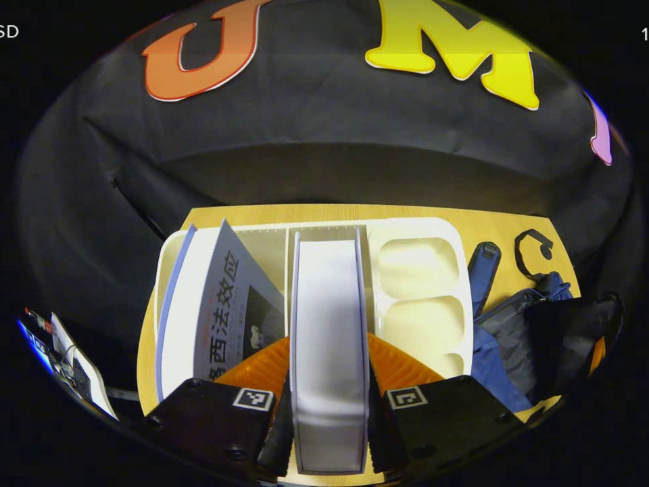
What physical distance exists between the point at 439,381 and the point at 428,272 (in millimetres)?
148

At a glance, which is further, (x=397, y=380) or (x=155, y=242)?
(x=155, y=242)

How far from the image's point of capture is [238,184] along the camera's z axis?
426 millimetres

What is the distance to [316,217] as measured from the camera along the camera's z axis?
45.4cm

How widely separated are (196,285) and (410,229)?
0.642 ft

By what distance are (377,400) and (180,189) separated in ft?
2.040

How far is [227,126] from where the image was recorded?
308mm

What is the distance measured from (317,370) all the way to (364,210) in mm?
411

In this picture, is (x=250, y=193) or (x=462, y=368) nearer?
(x=462, y=368)

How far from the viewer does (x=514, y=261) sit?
347mm

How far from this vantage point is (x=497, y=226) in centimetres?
41.0

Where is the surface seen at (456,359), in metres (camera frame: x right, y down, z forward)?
(0.126, 0.127, 0.148)

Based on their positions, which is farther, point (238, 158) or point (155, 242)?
point (155, 242)

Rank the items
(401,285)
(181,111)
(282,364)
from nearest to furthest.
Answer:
(282,364), (401,285), (181,111)

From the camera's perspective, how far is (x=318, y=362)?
3.85 inches

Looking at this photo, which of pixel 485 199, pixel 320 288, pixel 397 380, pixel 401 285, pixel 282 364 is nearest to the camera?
pixel 397 380

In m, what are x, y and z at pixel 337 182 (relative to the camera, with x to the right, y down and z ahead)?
(0.026, -0.139, 0.413)

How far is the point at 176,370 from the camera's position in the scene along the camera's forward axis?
3.14 inches

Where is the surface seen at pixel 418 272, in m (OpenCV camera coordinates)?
(0.093, 0.033, 0.197)

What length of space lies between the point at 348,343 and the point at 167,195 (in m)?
0.640

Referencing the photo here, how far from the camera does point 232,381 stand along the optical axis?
77 millimetres

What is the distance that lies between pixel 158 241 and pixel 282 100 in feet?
2.125

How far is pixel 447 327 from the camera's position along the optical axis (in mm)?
169
